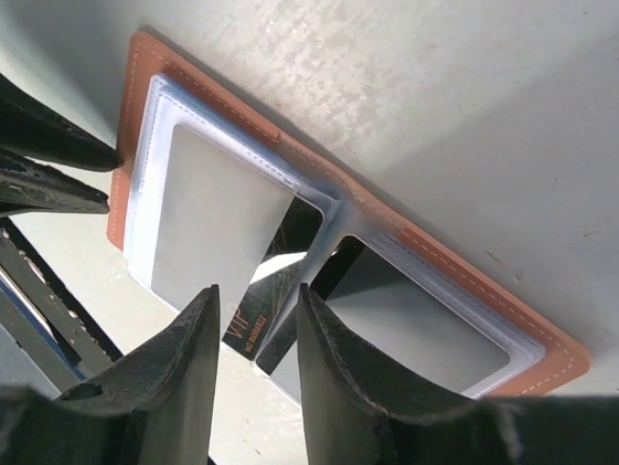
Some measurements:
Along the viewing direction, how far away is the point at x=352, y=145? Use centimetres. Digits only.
13.1
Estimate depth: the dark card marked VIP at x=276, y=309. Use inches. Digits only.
6.5
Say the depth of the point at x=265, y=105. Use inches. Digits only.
5.4
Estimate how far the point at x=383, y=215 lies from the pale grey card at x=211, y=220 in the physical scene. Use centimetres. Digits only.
5.9
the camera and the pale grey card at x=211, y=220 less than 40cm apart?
yes
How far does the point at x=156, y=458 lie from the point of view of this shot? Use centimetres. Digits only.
5.7
